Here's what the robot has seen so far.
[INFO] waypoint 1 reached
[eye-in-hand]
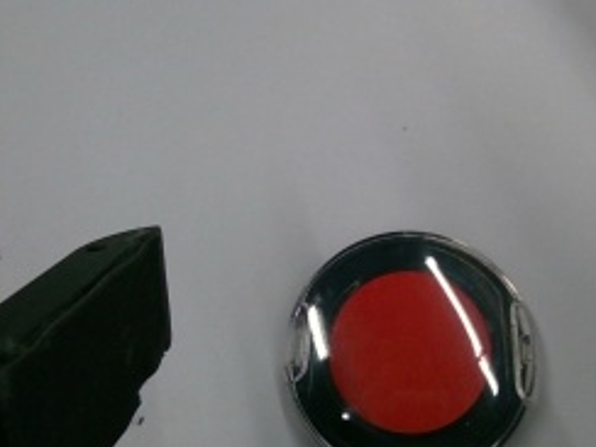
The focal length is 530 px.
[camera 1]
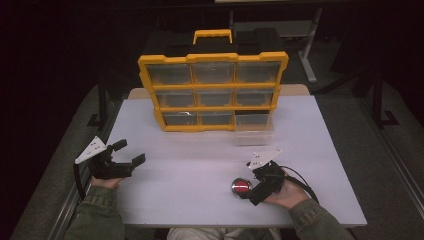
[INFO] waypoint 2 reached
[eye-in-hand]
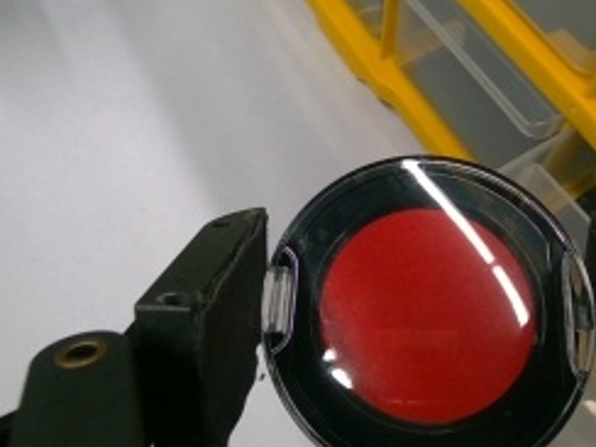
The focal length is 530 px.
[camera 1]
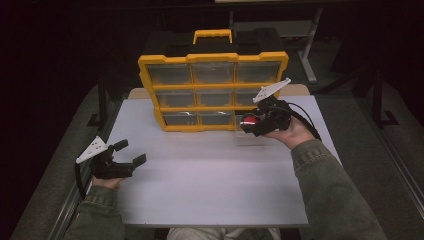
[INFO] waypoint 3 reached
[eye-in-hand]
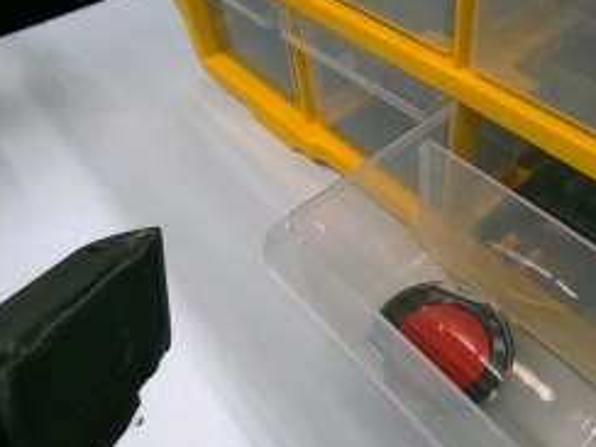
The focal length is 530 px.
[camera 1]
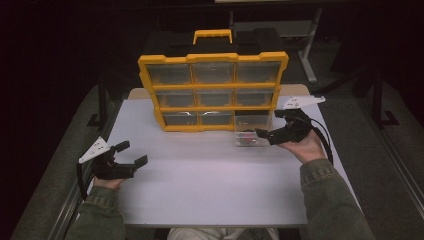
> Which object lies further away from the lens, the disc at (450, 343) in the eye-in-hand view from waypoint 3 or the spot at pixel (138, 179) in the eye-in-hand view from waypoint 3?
spot at pixel (138, 179) in the eye-in-hand view from waypoint 3
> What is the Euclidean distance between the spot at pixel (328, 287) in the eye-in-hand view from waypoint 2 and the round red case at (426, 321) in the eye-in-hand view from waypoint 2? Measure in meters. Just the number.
0.016
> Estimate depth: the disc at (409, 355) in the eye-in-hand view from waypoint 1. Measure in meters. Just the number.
0.131
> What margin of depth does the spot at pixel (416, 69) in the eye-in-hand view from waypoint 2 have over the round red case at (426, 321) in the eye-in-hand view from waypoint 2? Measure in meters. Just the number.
0.203
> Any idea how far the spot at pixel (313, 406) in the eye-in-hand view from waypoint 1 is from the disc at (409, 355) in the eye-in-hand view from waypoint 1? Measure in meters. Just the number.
0.026
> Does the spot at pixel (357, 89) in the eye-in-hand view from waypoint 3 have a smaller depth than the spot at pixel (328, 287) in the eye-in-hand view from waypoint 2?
no
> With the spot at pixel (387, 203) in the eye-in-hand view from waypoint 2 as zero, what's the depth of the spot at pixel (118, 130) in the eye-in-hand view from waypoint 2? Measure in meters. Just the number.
0.237
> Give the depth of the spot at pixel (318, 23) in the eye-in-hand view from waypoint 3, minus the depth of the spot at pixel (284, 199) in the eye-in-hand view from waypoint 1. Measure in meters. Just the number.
0.097
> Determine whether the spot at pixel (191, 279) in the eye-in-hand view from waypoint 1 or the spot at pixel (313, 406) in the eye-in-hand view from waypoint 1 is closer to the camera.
spot at pixel (313, 406) in the eye-in-hand view from waypoint 1
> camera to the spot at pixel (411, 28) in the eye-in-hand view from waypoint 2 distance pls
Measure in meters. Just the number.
0.270
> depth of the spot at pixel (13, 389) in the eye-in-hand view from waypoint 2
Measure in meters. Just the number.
0.265
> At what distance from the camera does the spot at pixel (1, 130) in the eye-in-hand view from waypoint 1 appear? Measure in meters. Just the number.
0.199
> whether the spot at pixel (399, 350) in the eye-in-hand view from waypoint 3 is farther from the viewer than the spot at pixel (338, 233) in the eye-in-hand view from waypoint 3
no
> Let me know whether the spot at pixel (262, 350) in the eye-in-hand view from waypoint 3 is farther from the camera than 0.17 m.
yes
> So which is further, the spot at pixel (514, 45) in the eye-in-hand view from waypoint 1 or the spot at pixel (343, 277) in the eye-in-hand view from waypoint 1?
spot at pixel (514, 45) in the eye-in-hand view from waypoint 1
